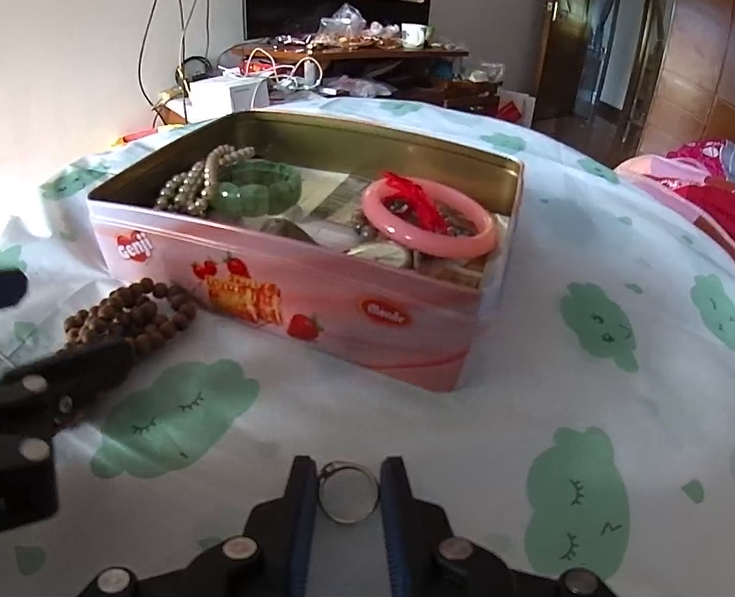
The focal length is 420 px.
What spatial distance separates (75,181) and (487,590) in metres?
0.354

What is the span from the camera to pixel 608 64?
3.526 metres

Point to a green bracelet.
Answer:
(258, 188)

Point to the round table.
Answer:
(595, 376)

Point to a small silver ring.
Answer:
[349,493]

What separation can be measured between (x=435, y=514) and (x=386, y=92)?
1522 millimetres

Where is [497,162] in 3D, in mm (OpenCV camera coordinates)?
(78, -84, 234)

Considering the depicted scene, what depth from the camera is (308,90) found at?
118.1 centimetres

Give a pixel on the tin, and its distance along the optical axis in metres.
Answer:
(288, 280), 0.148 metres

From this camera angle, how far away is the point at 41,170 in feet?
3.446

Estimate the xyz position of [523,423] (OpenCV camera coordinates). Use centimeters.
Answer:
(5.9, 4.4, 14.2)

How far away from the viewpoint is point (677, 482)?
120 mm

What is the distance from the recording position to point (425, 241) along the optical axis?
0.202m

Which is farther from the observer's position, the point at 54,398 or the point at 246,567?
the point at 54,398

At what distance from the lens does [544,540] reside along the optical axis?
0.107 metres

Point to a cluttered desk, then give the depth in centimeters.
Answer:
(343, 56), 116.0 centimeters

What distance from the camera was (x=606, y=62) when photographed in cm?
342.1

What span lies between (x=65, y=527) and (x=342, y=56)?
4.464 feet

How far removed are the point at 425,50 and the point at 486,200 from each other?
1439mm

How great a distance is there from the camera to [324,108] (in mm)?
388

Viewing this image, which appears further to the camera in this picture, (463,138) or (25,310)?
(463,138)

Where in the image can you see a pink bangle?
[428,219]

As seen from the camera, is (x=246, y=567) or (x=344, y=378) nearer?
(x=246, y=567)
